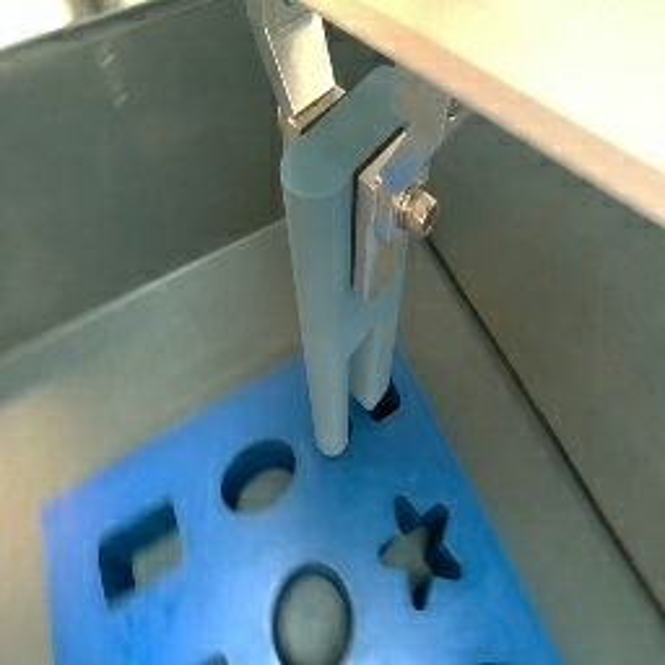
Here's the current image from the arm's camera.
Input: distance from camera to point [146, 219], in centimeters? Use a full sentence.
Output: Along the camera's viewing axis, point [146, 219] is 33.3 cm out.
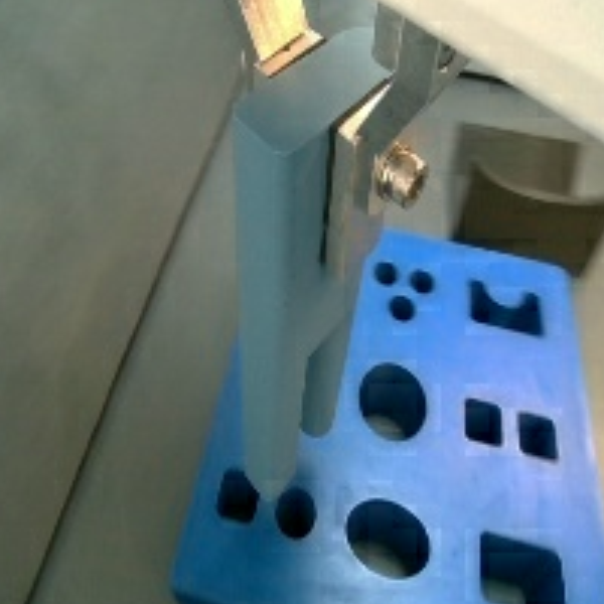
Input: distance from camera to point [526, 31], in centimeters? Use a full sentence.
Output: Along the camera's viewing axis, point [526, 31] is 7.2 cm out.
